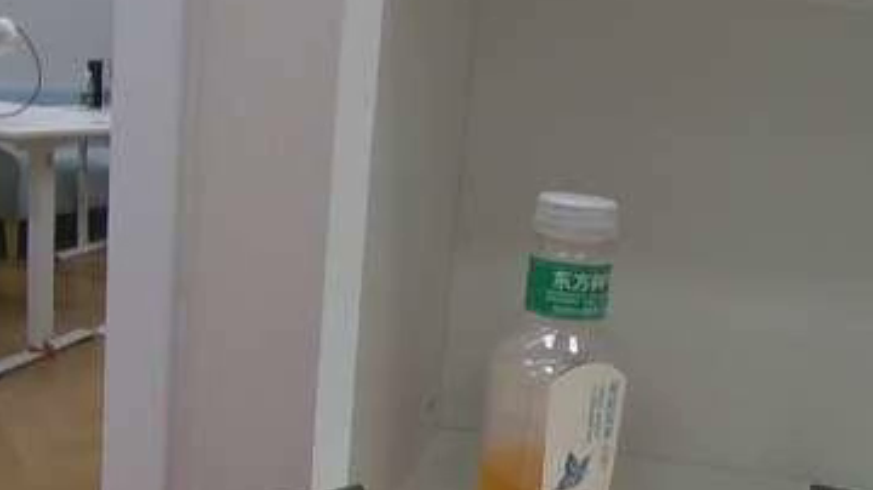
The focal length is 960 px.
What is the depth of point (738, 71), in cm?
63.8
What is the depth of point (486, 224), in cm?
67.7
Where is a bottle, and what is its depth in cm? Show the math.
Location: (554, 391)
Edges: (487, 384), (622, 398)
Size in pixels = sqrt((622 - 487)^2 + (398 - 384)^2) = 136 px
Actual size: about 6.7 cm
Distance from the camera = focal length * actual size / size in pixels = 960 * 6.7 / 136 = 47.3 cm
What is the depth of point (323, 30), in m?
0.676
